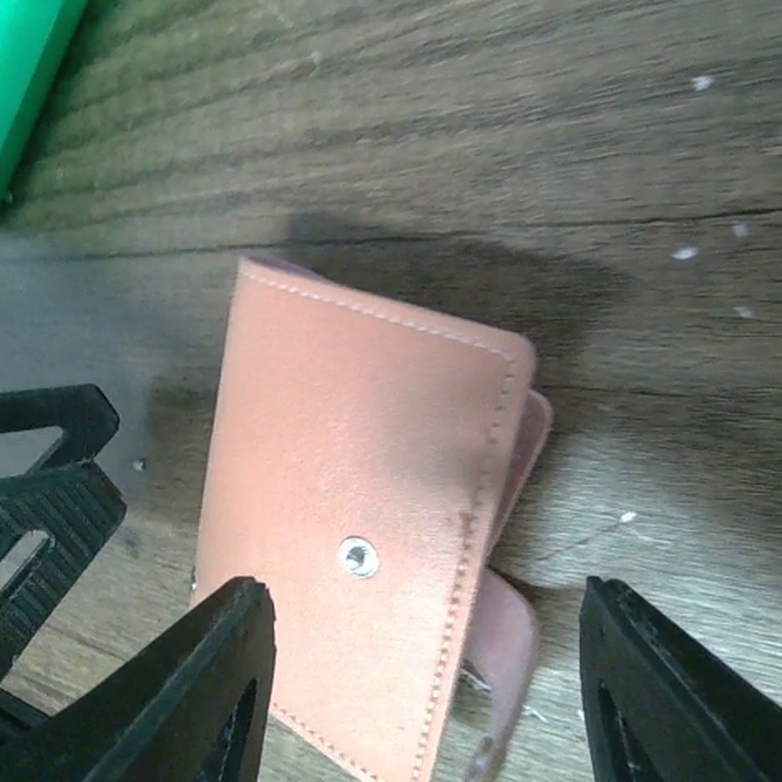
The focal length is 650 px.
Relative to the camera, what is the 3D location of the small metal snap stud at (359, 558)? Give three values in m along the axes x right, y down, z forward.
(-0.012, 0.035, 0.131)

